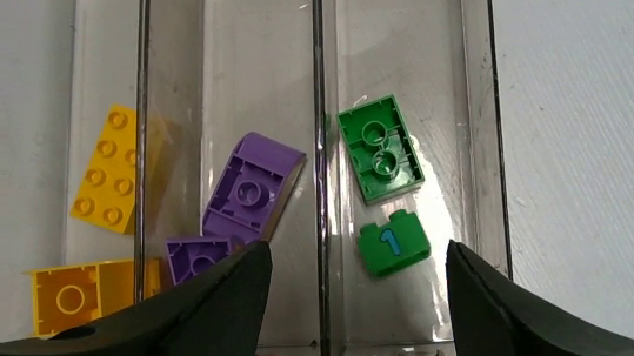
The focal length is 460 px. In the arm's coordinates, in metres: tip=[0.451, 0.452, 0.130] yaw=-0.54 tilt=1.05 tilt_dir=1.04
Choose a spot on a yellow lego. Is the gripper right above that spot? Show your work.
Yellow lego: at (72, 295)
Where the gripper would land: (366, 262)
Gap right in the picture ≈ -0.136 m
Gap up in the picture ≈ -0.018 m
Picture right, in the arm's axes = (cos(yaw), sin(yaw)) = (cos(-0.54), sin(-0.54)) = (0.858, -0.514)
Picture up, in the arm's axes = (-sin(yaw), cos(yaw)) = (0.514, 0.858)
Move = gap right * picture right + gap up * picture up = -0.136 * (0.858, -0.514) + (-0.018) * (0.514, 0.858) = (-0.126, 0.054) m
New position = tip + move = (0.451, 0.452) + (-0.126, 0.054) = (0.325, 0.506) m
Distance to move = sqrt((-0.126)^2 + 0.054^2) = 0.137 m
Lined up (within 0.02 m)? 0.137 >= 0.02, so no
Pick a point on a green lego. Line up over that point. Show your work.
Green lego: at (374, 131)
Where the gripper would land: (366, 262)
Gap right in the picture ≈ 0.004 m
Gap up in the picture ≈ 0.068 m
Picture right, in the arm's axes = (cos(yaw), sin(yaw)) = (cos(-0.54), sin(-0.54)) = (0.858, -0.514)
Picture up, in the arm's axes = (-sin(yaw), cos(yaw)) = (0.514, 0.858)
Move = gap right * picture right + gap up * picture up = 0.004 * (0.858, -0.514) + 0.068 * (0.514, 0.858) = (0.038, 0.056) m
New position = tip + move = (0.451, 0.452) + (0.038, 0.056) = (0.489, 0.508) m
Distance to move = sqrt(0.038^2 + 0.056^2) = 0.068 m
Lined up before the move (within 0.02 m)? 0.068 >= 0.02, so no
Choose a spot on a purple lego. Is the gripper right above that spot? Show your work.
Purple lego: at (262, 170)
Where the gripper would land: (366, 262)
Gap right in the picture ≈ -0.055 m
Gap up in the picture ≈ 0.046 m
Picture right, in the arm's axes = (cos(yaw), sin(yaw)) = (cos(-0.54), sin(-0.54)) = (0.858, -0.514)
Picture up, in the arm's axes = (-sin(yaw), cos(yaw)) = (0.514, 0.858)
Move = gap right * picture right + gap up * picture up = -0.055 * (0.858, -0.514) + 0.046 * (0.514, 0.858) = (-0.024, 0.068) m
New position = tip + move = (0.451, 0.452) + (-0.024, 0.068) = (0.427, 0.520) m
Distance to move = sqrt((-0.024)^2 + 0.068^2) = 0.072 m
Lined up (within 0.02 m)? 0.072 >= 0.02, so no
